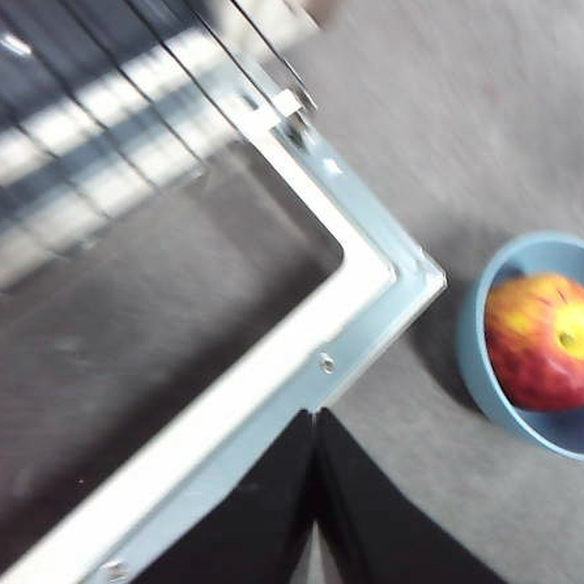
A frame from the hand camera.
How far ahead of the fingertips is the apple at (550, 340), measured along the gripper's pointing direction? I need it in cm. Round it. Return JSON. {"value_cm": 17}
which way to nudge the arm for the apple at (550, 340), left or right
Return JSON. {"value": "right"}
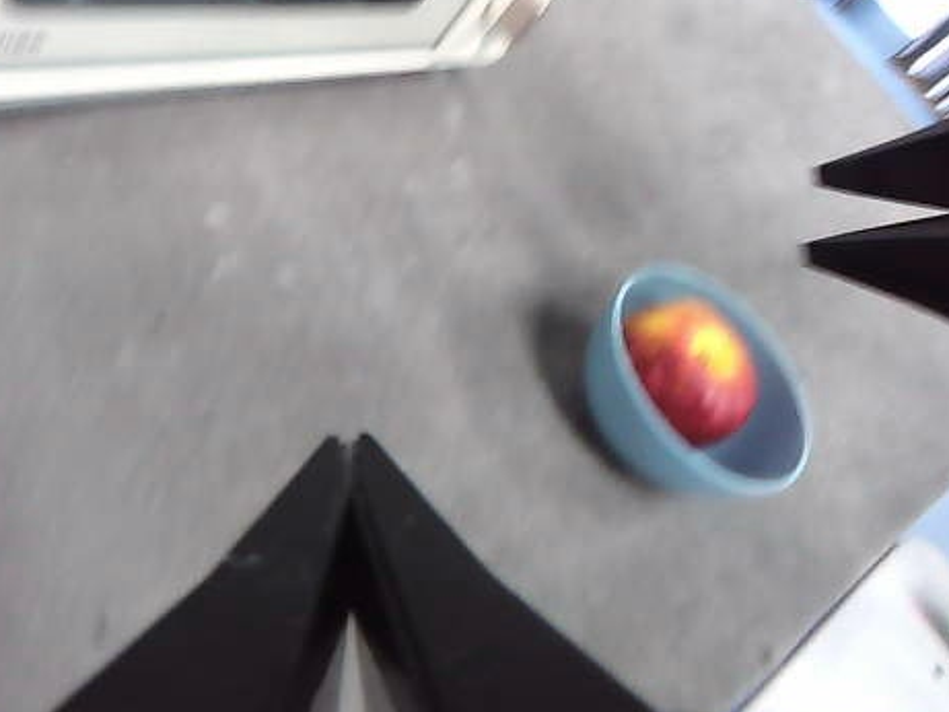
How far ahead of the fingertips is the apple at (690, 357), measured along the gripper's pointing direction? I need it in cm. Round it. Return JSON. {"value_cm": 30}
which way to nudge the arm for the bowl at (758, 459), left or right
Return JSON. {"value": "right"}
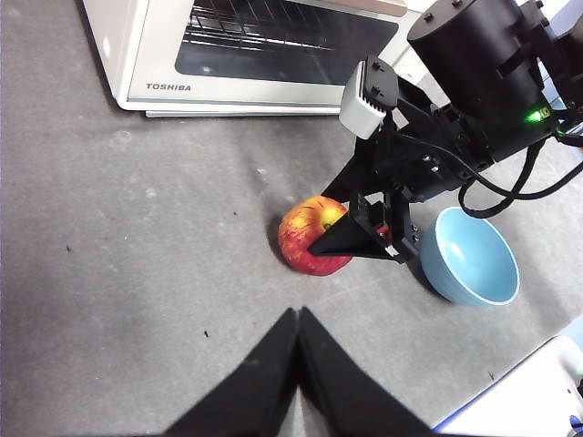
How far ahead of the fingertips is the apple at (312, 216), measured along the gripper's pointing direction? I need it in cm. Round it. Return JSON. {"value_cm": 25}
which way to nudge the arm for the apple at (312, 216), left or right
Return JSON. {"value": "right"}
